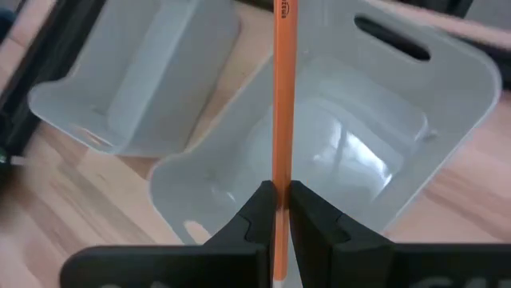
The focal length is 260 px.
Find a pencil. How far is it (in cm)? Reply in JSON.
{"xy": [283, 25], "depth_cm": 8.4}
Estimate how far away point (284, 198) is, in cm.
10.4
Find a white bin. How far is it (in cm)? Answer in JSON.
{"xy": [126, 101], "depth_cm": 31.5}
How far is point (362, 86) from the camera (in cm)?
23.1
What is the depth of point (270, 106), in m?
0.254
